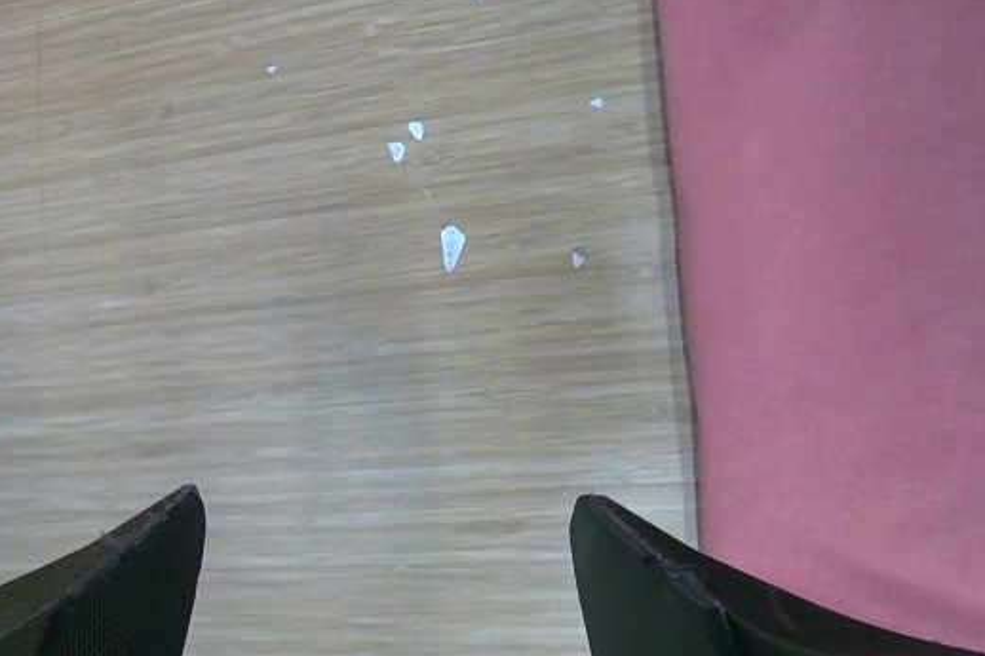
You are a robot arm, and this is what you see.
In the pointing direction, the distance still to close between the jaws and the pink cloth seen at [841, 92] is 154 mm.
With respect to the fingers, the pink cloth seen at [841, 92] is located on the right.
